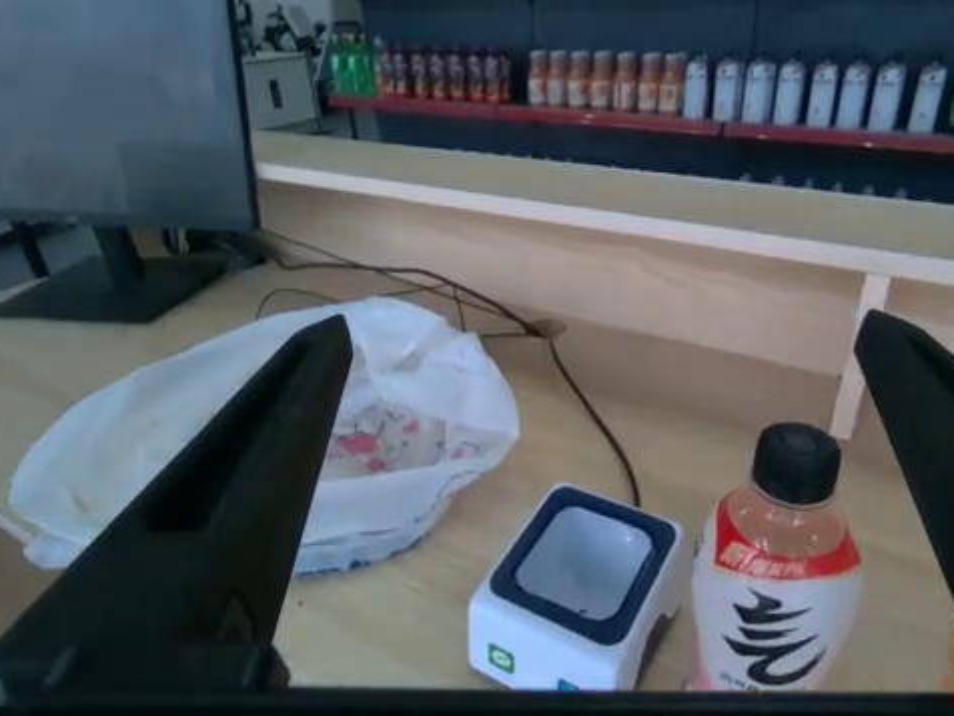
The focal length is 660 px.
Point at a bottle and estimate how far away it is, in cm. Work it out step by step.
Position in the image: (778, 560)
Endpoints: (696, 556), (859, 559)
Span in pixels = sqrt((859 - 696)^2 + (559 - 556)^2) = 163 px
Physical span ≈ 5.8 cm
Distance = focal length * physical span / span in pixels = 660 * 5.8 / 163 = 23.5 cm
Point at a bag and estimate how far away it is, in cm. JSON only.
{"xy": [103, 450], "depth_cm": 50.1}
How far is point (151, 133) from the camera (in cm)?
77.6
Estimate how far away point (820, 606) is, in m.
0.229
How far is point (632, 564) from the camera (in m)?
0.382
